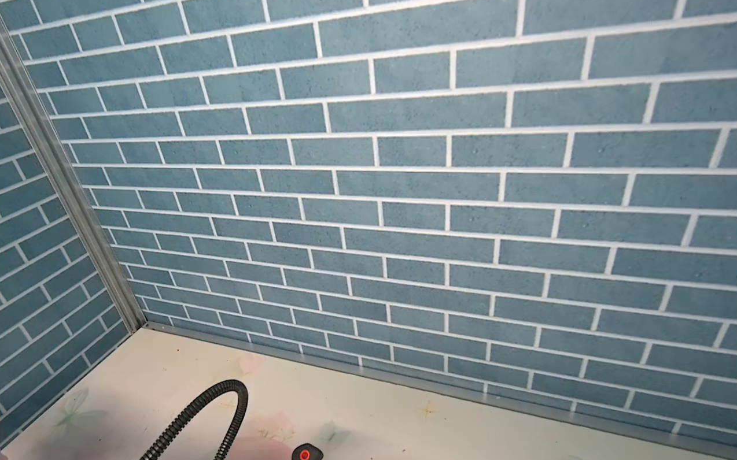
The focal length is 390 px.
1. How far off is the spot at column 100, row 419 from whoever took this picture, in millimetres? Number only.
614
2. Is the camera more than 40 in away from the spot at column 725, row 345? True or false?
false
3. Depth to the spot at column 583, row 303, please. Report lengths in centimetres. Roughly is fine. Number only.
51
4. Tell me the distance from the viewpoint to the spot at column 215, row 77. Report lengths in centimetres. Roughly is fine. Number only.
54
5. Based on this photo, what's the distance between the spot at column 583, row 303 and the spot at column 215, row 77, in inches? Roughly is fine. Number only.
22
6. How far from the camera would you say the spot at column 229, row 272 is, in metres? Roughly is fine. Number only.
0.71
